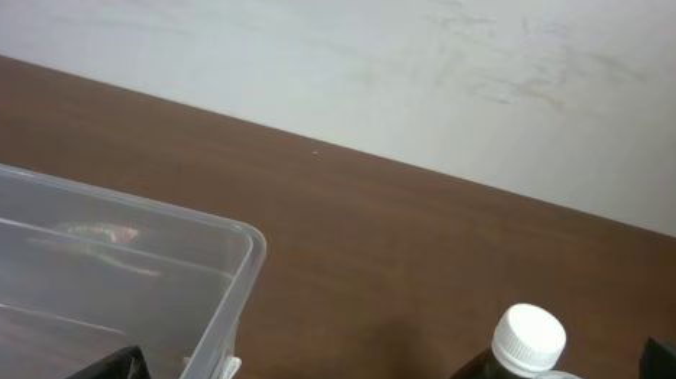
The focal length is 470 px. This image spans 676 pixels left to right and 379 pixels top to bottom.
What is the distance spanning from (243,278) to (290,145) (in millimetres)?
397

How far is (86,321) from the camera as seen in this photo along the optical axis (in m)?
0.302

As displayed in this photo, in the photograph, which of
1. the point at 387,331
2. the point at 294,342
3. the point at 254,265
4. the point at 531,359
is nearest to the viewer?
the point at 531,359

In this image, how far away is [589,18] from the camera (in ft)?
1.667

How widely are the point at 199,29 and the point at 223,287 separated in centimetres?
44.7

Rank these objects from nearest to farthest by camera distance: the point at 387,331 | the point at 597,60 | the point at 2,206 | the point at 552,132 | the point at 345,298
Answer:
the point at 2,206
the point at 387,331
the point at 345,298
the point at 597,60
the point at 552,132

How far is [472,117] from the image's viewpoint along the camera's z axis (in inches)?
23.05

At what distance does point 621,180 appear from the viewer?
0.575 m

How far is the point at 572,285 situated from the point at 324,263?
24.9cm

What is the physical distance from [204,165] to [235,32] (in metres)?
0.190

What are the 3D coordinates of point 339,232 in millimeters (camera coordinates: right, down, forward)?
(2, 42, 456)

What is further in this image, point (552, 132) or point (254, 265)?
point (552, 132)

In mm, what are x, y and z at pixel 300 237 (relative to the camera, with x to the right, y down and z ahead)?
(-34, 45, 437)

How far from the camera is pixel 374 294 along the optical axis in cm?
38.4

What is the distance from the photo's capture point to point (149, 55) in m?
0.641

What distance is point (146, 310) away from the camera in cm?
28.5

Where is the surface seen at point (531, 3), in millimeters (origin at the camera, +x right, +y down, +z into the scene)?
(219, -210, 517)

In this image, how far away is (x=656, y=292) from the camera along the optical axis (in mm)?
460

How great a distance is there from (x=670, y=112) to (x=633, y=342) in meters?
0.300

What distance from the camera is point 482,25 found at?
0.539 metres

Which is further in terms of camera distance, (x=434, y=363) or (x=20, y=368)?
(x=434, y=363)

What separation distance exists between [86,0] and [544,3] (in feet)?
1.852
